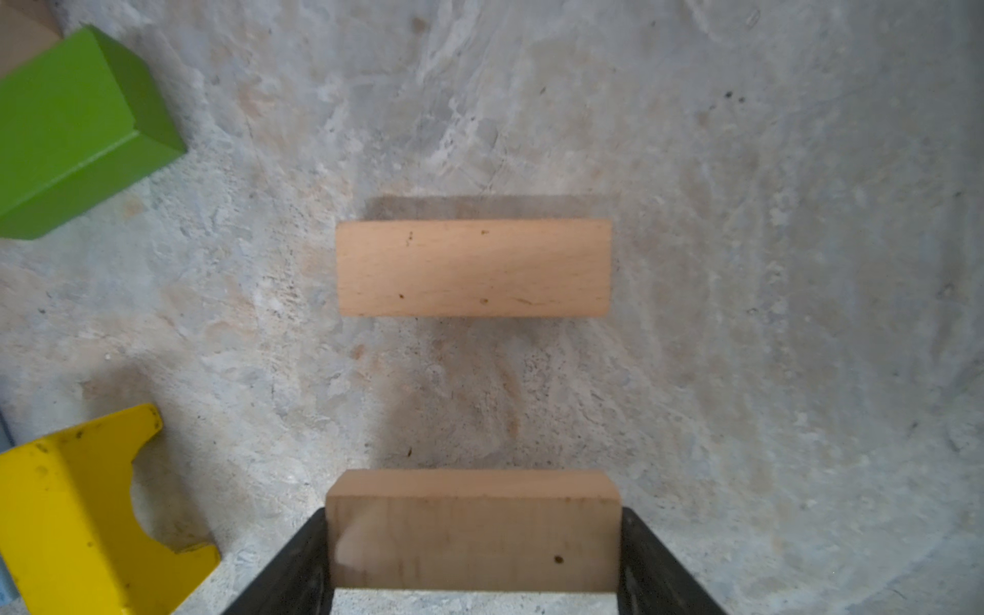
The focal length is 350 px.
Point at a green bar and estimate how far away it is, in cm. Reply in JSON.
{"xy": [87, 129], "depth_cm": 9.5}
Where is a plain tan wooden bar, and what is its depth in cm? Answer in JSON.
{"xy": [415, 267], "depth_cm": 9.5}
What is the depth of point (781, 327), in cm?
10.7
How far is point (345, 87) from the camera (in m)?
0.10
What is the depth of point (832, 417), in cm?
10.9
